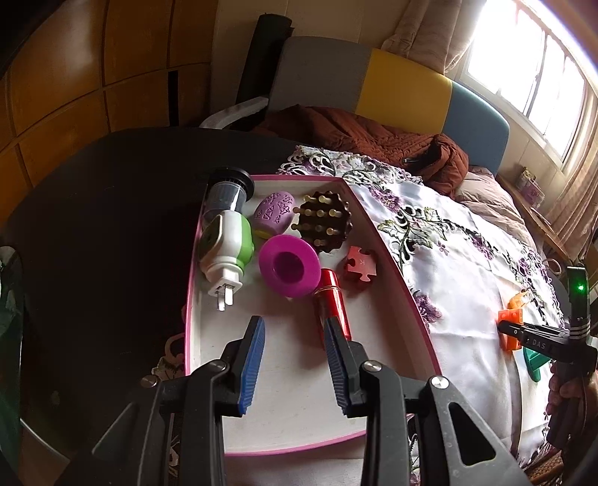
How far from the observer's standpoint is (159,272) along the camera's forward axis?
20.7 centimetres

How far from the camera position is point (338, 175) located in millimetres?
372

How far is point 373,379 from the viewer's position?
70 millimetres

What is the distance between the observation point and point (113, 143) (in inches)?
16.41

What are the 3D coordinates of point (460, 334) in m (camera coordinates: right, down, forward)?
(0.191, 0.084, 0.204)

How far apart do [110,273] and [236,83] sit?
4.440 feet

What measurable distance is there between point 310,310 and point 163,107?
116.1 centimetres

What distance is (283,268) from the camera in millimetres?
200

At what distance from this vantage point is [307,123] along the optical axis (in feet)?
2.16

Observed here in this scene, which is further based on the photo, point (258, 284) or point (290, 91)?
point (290, 91)

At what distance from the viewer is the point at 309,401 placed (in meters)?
0.15

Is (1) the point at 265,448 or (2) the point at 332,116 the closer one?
(1) the point at 265,448

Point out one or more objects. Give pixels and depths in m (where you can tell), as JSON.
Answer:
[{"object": "magenta cup", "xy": [290, 267], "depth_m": 0.198}, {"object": "red cylinder", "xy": [331, 303], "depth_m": 0.184}, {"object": "brown pegged disc", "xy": [323, 222], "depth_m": 0.224}, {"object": "pink-rimmed white tray", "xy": [299, 447], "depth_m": 0.108}, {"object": "cubes", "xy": [508, 318]}, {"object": "green-and-white plug", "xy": [226, 247], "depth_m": 0.175}]

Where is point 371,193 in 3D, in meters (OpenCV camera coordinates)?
(0.127, -0.111, 0.350)

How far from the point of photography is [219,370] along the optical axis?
7.3cm

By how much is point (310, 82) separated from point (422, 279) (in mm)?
914

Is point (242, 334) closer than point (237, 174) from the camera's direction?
Yes

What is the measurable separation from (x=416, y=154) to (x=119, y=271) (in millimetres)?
794
